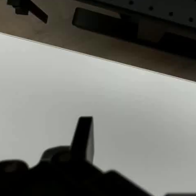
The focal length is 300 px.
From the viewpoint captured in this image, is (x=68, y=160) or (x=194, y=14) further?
(x=194, y=14)

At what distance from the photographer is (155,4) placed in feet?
1.528

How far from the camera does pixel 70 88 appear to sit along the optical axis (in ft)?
1.604

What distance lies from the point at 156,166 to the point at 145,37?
794 mm

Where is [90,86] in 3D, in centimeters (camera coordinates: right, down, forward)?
(-1.2, -1.9, 48.5)

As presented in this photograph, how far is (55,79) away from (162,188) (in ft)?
0.800

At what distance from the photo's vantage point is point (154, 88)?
0.474 m

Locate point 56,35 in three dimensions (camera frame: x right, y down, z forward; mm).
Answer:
(-182, -273, 1344)

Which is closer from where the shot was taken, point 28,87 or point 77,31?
point 28,87

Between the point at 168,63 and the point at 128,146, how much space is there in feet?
2.874

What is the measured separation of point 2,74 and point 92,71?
14.5 cm

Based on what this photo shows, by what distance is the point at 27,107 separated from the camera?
498mm

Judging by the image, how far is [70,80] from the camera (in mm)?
488

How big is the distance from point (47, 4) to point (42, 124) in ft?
3.179

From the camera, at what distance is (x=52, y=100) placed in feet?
1.619

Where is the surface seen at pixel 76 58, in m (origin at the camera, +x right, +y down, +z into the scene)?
(-0.034, -0.063, 0.485)

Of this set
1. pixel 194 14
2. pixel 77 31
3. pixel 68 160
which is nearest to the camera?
pixel 68 160

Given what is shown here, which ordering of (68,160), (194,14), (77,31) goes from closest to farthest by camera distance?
1. (68,160)
2. (194,14)
3. (77,31)

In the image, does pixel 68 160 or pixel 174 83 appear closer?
pixel 68 160

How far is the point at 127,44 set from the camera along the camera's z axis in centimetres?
130.2

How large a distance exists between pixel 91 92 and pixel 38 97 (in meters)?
0.085

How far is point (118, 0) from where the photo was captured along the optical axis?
471 millimetres

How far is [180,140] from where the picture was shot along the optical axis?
473mm
